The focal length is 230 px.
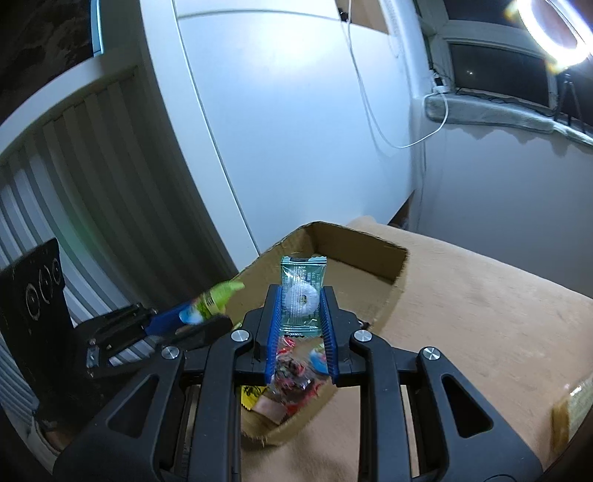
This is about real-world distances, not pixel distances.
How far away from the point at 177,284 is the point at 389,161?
1.788 feet

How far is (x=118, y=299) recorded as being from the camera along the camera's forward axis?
289mm

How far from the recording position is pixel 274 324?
83 millimetres

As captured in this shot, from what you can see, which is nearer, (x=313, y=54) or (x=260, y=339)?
(x=260, y=339)

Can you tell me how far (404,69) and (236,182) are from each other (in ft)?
2.00

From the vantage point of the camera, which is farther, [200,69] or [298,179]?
[298,179]

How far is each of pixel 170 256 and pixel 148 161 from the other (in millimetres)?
160

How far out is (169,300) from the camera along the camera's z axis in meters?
0.36

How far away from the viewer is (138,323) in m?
0.12

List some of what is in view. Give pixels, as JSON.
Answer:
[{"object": "ring-candy sachet", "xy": [303, 293]}]

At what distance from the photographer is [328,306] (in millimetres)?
95

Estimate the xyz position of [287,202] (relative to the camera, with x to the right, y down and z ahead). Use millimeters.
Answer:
(-15, -46, 323)

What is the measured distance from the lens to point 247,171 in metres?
0.26

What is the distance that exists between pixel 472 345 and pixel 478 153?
56.9 centimetres

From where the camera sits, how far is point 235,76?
0.678 ft

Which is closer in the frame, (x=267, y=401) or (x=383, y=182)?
(x=267, y=401)

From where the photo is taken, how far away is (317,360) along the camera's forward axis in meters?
0.20

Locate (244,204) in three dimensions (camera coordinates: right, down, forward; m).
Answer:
(-0.065, -0.037, 0.269)
